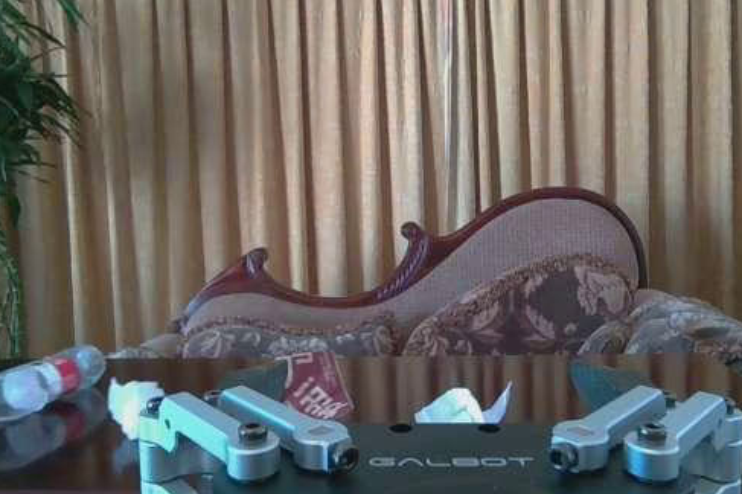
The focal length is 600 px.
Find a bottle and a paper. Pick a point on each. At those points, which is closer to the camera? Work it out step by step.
Bottle: at (14, 394), depth: about 70.7 cm
Paper: at (457, 406), depth: about 64.2 cm
Depths: 64.2 < 70.7
Closer to the camera: paper
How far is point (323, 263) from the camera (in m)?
2.718
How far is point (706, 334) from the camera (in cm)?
137.5
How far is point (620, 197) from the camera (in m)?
2.629
